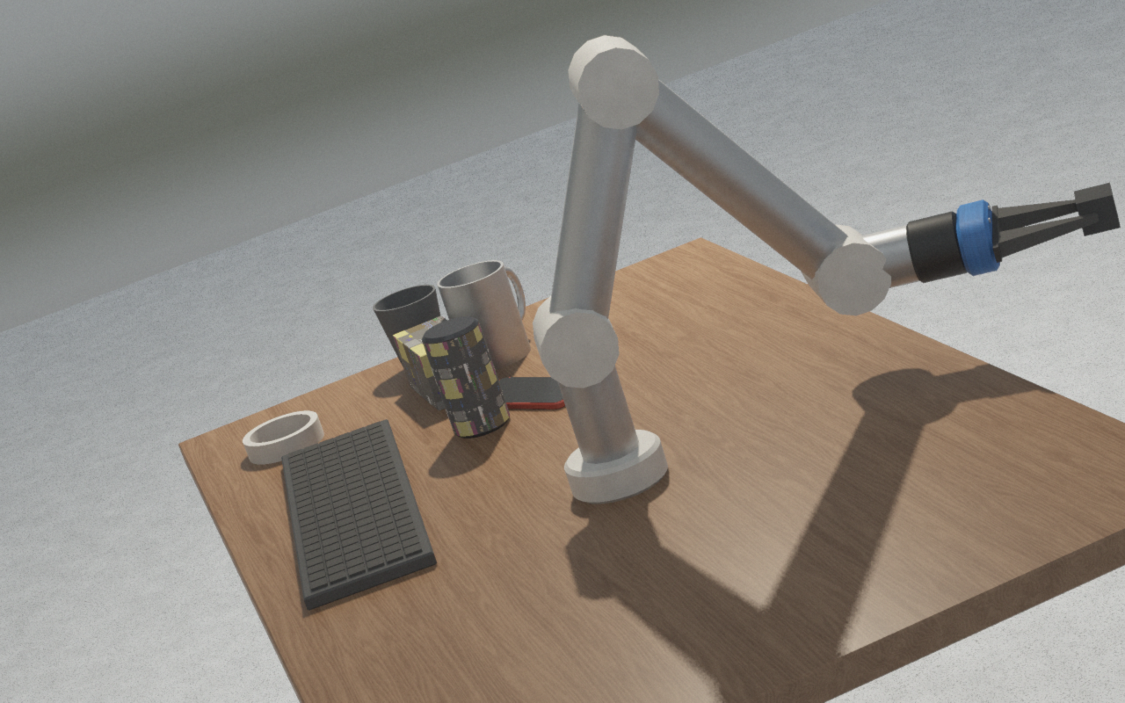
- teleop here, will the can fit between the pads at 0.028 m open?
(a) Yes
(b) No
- b
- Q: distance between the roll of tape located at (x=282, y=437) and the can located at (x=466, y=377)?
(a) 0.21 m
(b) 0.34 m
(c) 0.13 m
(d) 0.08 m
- b
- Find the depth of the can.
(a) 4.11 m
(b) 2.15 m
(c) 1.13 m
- b
